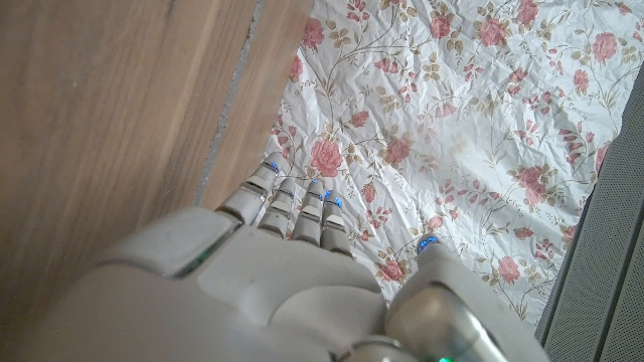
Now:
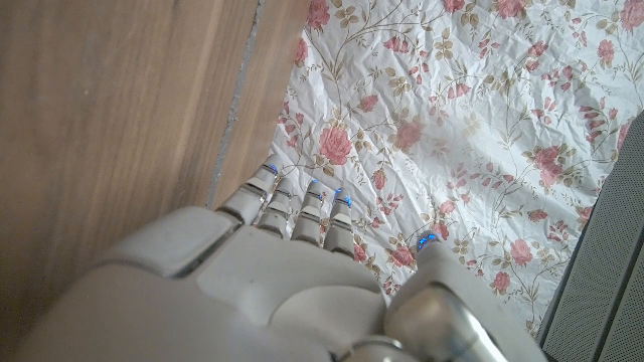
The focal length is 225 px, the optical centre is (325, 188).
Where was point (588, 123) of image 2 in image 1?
[567, 145]
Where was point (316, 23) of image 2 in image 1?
[311, 43]
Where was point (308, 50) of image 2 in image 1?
[303, 67]
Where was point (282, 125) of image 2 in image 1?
[275, 136]
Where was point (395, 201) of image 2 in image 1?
[385, 215]
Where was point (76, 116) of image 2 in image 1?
[62, 105]
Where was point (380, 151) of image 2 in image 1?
[371, 165]
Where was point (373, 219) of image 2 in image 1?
[363, 232]
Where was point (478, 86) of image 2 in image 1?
[464, 107]
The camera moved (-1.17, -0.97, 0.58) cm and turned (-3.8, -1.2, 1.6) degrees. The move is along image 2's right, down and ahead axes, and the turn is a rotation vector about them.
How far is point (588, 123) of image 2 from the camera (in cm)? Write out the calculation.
In image 1: (567, 145)
Lens distortion: small
With the camera's turn undone = (567, 145) rotated by (3.8, 1.2, -1.6) degrees = (580, 121)
Shift in x = 580 - 588 = -8 px, too small to triangulate
Depth ≈ 52.7 cm
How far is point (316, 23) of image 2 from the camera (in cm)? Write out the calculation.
In image 1: (311, 43)
Lens distortion: small, but non-square pixels can throw off triangulation
Depth ≈ 49.4 cm
